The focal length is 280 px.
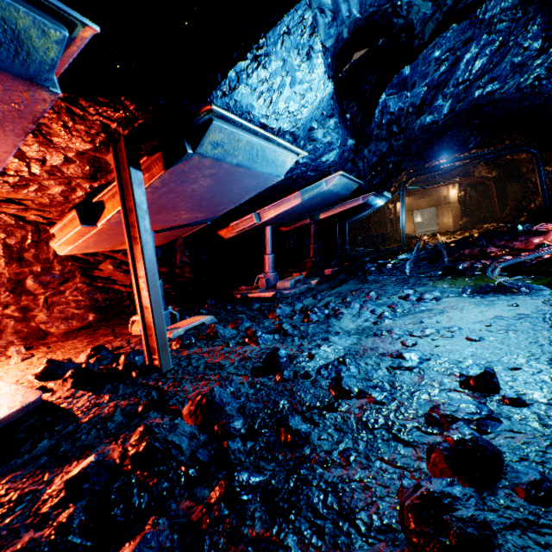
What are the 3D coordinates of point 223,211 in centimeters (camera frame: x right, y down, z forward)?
(-78, -96, 414)

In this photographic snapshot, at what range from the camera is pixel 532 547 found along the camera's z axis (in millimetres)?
903

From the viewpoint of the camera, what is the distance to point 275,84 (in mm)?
2412

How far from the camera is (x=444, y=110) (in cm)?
557

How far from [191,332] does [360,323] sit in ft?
7.29

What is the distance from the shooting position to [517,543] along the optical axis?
916mm

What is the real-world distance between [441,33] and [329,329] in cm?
580

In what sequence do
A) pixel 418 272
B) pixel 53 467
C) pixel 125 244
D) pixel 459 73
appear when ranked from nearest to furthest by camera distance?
pixel 53 467, pixel 125 244, pixel 459 73, pixel 418 272

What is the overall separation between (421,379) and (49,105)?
2.93 m

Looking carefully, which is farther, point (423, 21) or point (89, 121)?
point (423, 21)

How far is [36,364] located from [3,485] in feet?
8.02

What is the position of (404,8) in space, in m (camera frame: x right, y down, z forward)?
(2.03, -4.24, 4.37)

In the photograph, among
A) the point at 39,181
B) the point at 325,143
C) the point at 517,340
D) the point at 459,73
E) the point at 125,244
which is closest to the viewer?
the point at 517,340

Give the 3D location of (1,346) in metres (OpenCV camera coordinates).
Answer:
(-4.11, 1.05, 4.13)

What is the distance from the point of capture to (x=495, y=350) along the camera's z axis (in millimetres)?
2178

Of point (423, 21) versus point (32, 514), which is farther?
point (423, 21)

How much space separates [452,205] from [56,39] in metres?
26.5

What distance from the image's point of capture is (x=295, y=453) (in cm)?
148

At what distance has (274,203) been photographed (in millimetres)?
5582

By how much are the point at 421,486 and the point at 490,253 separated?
8.56 meters

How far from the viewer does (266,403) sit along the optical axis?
75.4 inches

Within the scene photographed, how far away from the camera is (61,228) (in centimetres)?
316

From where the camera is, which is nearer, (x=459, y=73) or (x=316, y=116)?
(x=316, y=116)
